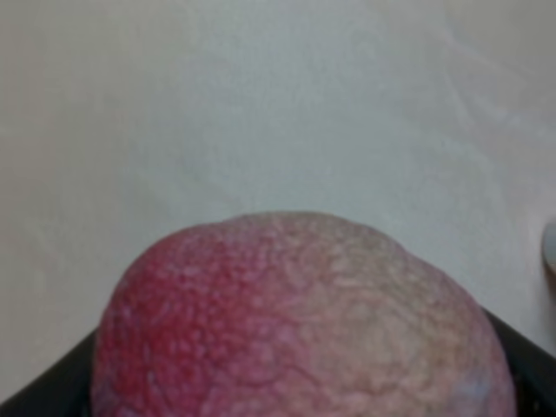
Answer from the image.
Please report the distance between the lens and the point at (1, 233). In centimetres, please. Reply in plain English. Looks like 24.2 centimeters.
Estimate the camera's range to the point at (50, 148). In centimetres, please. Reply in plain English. 25.1 centimeters from the camera.
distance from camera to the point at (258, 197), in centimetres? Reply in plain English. Looks like 25.2 centimeters.
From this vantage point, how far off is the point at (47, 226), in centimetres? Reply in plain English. About 24.3 centimeters from the camera.
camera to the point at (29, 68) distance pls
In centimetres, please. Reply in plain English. Somewhere near 25.8 centimeters.
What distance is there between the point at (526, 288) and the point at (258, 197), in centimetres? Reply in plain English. approx 13.2 centimeters
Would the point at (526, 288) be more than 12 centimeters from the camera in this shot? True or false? True
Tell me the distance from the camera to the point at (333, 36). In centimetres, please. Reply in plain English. That's 27.0 centimeters.
